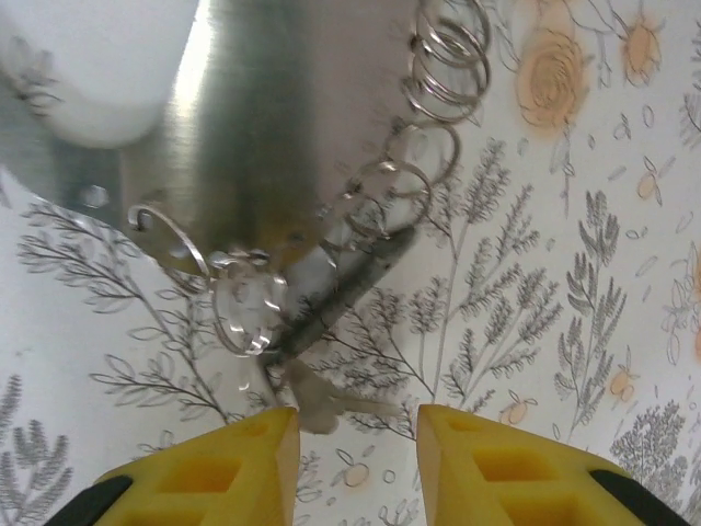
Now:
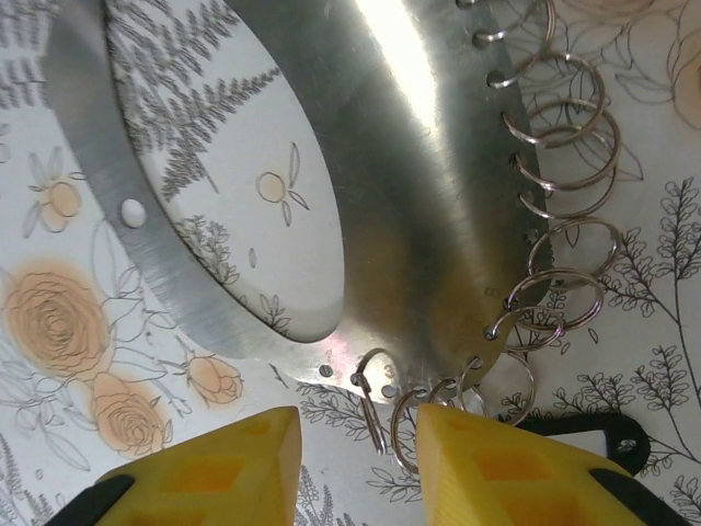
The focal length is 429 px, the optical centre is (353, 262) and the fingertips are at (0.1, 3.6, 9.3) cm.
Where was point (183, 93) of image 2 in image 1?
out of view
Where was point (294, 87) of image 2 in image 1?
out of view
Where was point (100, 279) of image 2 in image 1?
out of view
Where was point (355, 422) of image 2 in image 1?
[107, 286]
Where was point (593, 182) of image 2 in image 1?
[457, 103]
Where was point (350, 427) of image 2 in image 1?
[96, 291]
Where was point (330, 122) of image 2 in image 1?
out of view
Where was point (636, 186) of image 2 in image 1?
[473, 130]
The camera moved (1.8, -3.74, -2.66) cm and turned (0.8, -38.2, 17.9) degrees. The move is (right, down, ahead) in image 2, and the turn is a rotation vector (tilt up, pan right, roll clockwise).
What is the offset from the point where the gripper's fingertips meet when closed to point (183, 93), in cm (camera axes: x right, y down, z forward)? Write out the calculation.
In image 1: out of view, so can't triangulate
Depth ≈ 11.7 cm
Right of the camera = (x − centre x) × depth / focal length = (183 − 353) × 11.7 / 429 = -4.6 cm
Down from the camera = (y − centre y) × depth / focal length = (93 − 262) × 11.7 / 429 = -4.6 cm
Offset = (right, down, depth) − fingertips = (-4.6, -4.6, 11.7) − (0.1, 3.6, 9.3) = (-4.7, -8.2, 2.4) cm
Would the fingertips close on that exact spot? no
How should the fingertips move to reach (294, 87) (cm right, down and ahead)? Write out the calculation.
In image 1: out of view, so can't triangulate
Depth ≈ 11.2 cm
Right of the camera = (x − centre x) × depth / focal length = (294 − 353) × 11.2 / 429 = -1.5 cm
Down from the camera = (y − centre y) × depth / focal length = (87 − 262) × 11.2 / 429 = -4.6 cm
Offset = (right, down, depth) − fingertips = (-1.5, -4.6, 11.2) − (0.1, 3.6, 9.3) = (-1.6, -8.2, 1.9) cm
Would the fingertips close on that exact spot? no
